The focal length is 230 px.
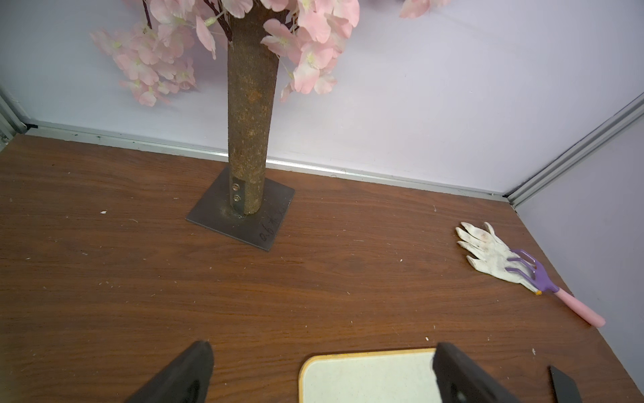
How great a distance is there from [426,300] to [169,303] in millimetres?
391

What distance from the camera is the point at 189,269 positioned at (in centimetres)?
31.9

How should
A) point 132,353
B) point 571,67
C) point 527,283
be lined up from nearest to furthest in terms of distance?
1. point 132,353
2. point 571,67
3. point 527,283

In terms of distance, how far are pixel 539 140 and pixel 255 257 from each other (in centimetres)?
67.2

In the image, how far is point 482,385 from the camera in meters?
0.07

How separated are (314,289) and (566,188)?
2.270ft

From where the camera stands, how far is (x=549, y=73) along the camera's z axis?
408 mm

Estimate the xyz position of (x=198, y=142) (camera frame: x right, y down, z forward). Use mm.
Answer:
(-246, -135, 448)

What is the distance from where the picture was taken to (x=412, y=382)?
312 millimetres

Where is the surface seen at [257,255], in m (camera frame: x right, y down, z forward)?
(-0.102, 0.058, 0.356)

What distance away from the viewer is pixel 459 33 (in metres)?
0.35

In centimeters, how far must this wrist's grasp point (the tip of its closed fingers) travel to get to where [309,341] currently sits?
24.0

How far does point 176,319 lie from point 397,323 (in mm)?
311

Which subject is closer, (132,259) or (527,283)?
(132,259)

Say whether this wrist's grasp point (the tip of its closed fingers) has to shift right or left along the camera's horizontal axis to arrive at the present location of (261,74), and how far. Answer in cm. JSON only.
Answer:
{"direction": "left", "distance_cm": 5.8}

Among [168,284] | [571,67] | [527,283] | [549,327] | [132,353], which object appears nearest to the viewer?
[132,353]

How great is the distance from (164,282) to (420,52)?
499 mm

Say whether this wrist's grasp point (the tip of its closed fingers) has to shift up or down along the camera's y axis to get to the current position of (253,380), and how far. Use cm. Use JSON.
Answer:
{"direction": "down", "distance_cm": 13.3}

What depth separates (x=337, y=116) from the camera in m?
0.44

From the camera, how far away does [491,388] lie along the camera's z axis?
68 mm

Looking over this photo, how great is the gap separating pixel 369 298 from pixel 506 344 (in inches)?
10.06

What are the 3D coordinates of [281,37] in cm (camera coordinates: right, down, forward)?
(-3.0, -12.6, 17.0)

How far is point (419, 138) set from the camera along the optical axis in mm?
492

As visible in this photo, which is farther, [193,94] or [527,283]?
[527,283]

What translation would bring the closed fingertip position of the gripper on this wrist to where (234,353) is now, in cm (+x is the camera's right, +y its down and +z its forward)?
(-10.8, 10.8, 18.4)

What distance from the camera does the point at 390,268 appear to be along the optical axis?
409 mm

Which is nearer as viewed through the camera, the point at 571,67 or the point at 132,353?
the point at 132,353
